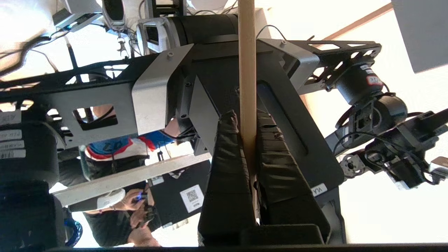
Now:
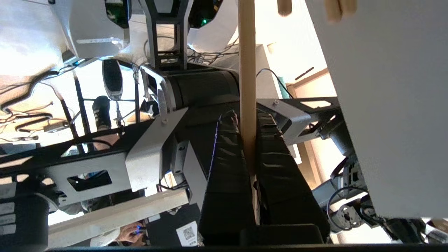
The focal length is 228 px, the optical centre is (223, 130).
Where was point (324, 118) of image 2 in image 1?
[331, 63]
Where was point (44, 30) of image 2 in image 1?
out of view
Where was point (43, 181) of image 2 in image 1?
[48, 112]
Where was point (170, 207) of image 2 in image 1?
[174, 168]
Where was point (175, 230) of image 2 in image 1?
[179, 193]
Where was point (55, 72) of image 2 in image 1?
[47, 38]
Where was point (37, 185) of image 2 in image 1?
[42, 116]
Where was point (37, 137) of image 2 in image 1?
hidden
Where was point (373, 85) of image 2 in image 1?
out of view
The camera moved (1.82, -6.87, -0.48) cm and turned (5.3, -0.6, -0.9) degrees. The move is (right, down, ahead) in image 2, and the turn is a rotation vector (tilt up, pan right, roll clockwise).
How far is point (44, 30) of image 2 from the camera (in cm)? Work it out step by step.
Same point in image 1: out of view, so can't triangulate
Estimated depth ≈ 97.2 cm
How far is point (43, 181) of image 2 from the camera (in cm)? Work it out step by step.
Same point in image 1: (48, 112)
Lens distortion: small
Corrected for the turn = (48, 112) rotated by (-5.3, 0.6, 0.9) degrees = (53, 130)
Disparity in y = 130 - 181 = -51 px
Pixels from centre = 130 - 130 = 0 px
Depth = (focal length · move down - pixels from centre · move ahead) / disparity = (228 · (-6.87) - 0 · (-0.48)) / (-51) = (-1566.36 - 0) / (-51) = -1566.36 / (-51) = 30.7 cm
